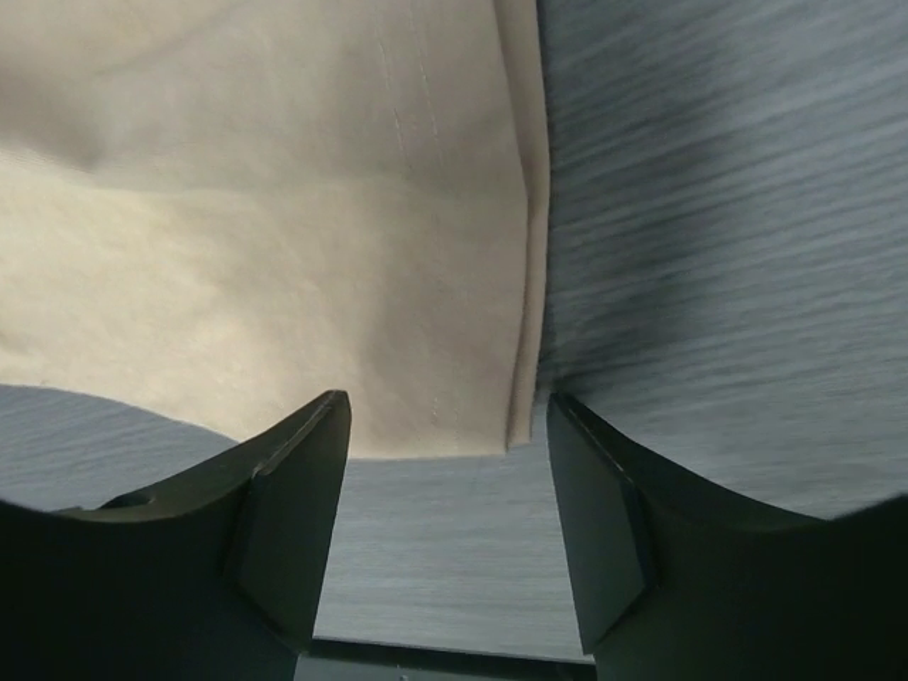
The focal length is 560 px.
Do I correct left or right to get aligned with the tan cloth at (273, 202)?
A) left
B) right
A
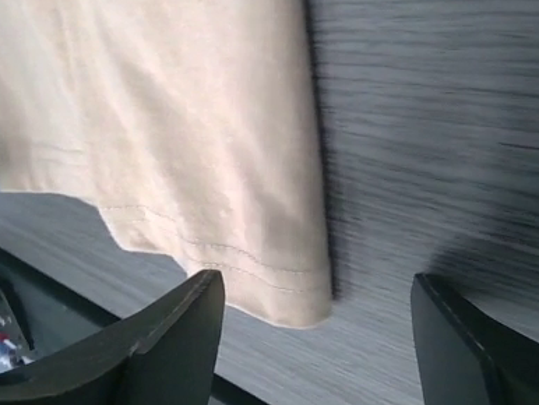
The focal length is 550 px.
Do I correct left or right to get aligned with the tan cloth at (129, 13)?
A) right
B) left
B
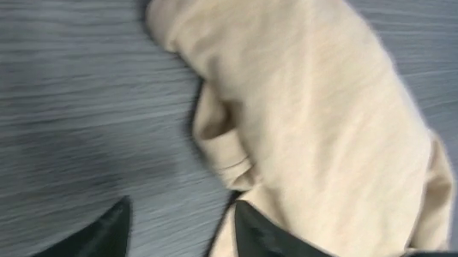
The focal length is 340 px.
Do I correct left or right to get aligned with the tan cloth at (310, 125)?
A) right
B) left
A
